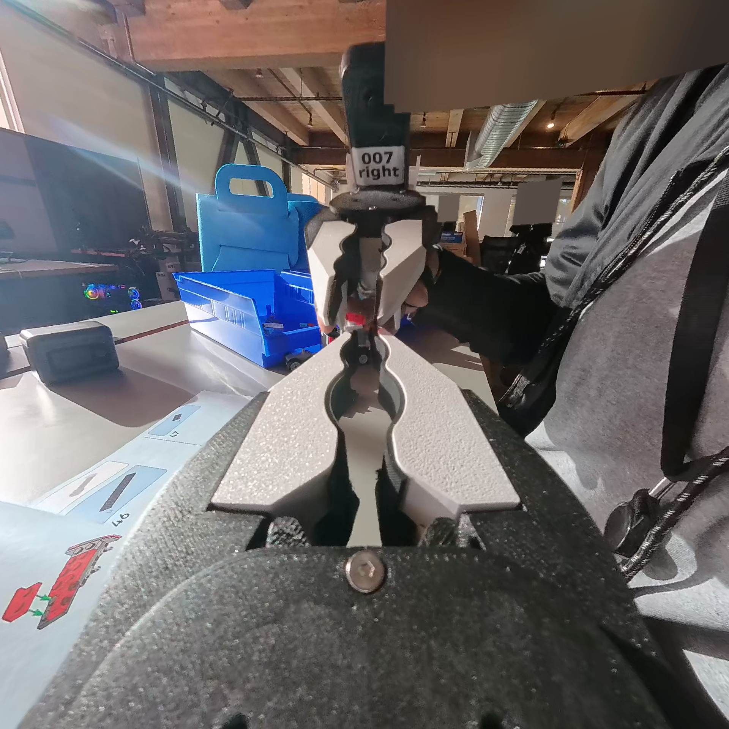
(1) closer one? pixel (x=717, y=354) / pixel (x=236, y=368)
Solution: Of pixel (x=717, y=354) and pixel (x=236, y=368), the one in front from the camera's view is pixel (x=717, y=354).
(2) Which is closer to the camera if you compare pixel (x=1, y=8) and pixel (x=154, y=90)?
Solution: Of pixel (x=1, y=8) and pixel (x=154, y=90), nearest the camera position is pixel (x=1, y=8).
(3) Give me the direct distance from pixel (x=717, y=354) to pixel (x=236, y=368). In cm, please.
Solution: In the real scene, pixel (x=717, y=354) and pixel (x=236, y=368) are separated by 46.2 cm, point to point.
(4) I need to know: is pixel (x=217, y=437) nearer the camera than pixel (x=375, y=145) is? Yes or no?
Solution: Yes.
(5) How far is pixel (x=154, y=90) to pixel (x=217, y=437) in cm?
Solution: The distance separating pixel (x=154, y=90) and pixel (x=217, y=437) is roughly 618.1 cm.
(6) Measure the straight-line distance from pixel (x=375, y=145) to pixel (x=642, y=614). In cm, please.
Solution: Pixel (x=642, y=614) lies at a distance from pixel (x=375, y=145) of about 33.5 cm.
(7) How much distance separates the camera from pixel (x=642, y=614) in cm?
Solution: By my estimate, pixel (x=642, y=614) is 16.8 cm from the camera.
